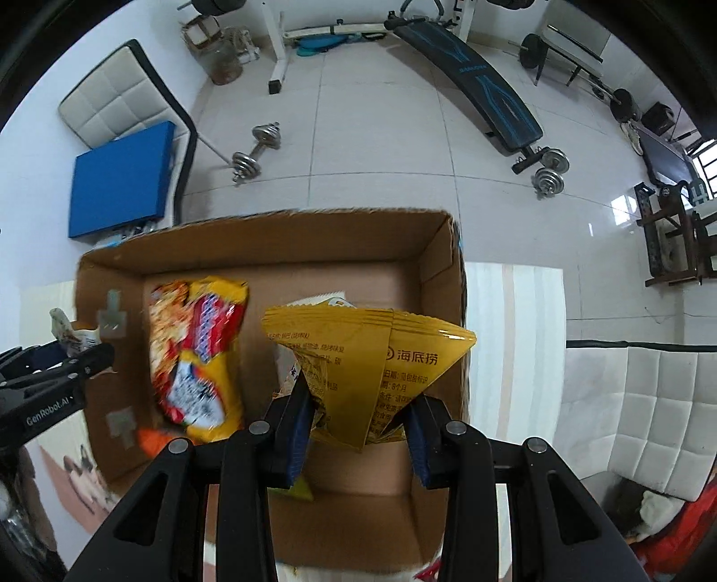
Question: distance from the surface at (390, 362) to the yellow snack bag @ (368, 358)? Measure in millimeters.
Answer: 7

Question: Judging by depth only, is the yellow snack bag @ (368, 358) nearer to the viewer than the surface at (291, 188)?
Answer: Yes.

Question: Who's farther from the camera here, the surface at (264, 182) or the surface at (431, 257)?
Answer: surface at (264, 182)

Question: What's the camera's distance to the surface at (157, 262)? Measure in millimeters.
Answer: 212

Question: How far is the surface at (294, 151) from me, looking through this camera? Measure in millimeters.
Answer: 1024

